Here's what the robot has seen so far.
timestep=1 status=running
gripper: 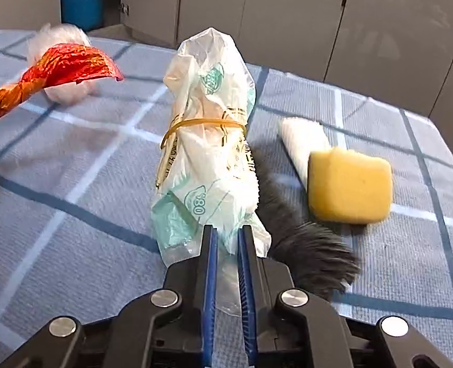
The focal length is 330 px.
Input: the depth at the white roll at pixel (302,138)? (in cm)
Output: 30.1cm
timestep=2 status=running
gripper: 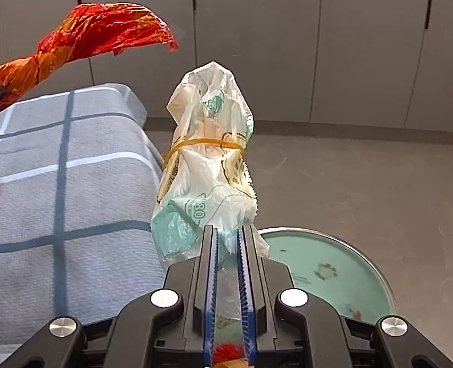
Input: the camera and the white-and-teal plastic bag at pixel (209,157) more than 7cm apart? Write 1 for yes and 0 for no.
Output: 1
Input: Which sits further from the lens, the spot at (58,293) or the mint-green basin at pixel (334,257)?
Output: the mint-green basin at pixel (334,257)
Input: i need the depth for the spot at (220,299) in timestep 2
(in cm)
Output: 12.8cm
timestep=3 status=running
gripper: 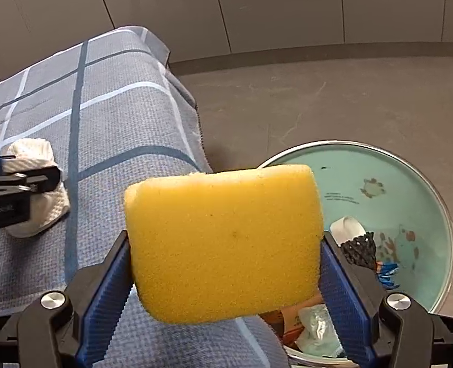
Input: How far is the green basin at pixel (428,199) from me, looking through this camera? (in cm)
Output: 27.5cm
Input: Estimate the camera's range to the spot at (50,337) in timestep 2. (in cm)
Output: 6.3cm
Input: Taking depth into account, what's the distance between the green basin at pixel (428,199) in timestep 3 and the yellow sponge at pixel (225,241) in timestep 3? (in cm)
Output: 26.0cm
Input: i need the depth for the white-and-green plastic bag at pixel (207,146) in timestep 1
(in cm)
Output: 15.6cm
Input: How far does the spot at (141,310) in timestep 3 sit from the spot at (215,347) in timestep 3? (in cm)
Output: 4.0cm
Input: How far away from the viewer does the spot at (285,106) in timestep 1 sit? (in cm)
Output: 37.4cm
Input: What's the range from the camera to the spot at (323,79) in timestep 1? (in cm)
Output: 119.1cm
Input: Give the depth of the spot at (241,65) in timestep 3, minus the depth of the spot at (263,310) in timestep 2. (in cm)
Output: 113.3cm
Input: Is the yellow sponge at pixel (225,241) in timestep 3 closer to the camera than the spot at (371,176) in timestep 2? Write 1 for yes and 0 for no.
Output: 1
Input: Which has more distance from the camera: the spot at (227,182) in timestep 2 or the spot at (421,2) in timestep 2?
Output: the spot at (421,2) in timestep 2
